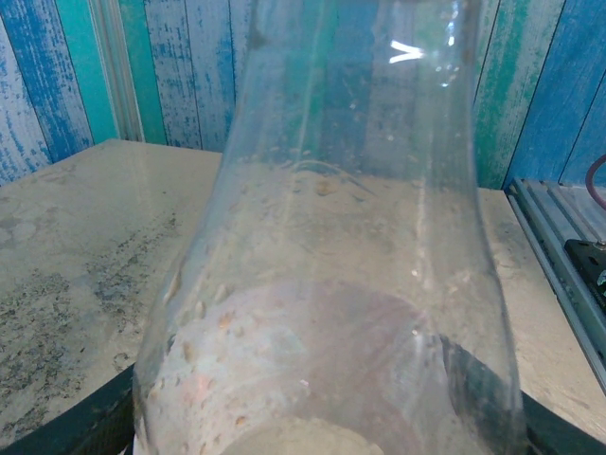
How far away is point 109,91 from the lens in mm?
698

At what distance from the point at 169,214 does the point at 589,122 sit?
0.62 m

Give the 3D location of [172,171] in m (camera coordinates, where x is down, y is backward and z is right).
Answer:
(-0.090, -0.586, -0.210)

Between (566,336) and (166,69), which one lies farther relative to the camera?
(166,69)

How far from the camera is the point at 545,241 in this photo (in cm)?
45.8

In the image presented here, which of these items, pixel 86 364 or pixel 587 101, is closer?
pixel 86 364

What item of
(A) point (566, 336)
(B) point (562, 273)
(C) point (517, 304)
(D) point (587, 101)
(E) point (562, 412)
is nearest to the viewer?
(E) point (562, 412)

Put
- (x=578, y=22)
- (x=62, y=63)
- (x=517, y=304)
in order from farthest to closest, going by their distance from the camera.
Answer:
(x=62, y=63), (x=578, y=22), (x=517, y=304)

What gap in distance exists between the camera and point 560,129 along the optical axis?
566mm

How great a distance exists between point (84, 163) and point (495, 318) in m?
0.63

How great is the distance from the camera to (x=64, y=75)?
0.61m

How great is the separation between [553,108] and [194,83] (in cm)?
60.2

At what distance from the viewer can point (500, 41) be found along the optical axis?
0.53 m

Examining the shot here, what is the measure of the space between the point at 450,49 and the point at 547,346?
0.43 m

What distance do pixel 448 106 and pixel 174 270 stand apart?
18.09 inches

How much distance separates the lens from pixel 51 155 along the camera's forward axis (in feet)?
1.99

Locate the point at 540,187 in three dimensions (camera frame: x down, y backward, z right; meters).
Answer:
(-0.066, -0.593, 0.381)

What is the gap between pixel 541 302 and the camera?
1.160 ft

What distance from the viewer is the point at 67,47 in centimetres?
60.2

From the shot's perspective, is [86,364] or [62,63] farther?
[62,63]

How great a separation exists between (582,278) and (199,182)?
1.637 ft

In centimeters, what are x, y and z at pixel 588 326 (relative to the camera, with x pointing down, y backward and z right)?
(9.0, -33.6, 26.1)

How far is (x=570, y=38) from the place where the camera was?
0.51 metres
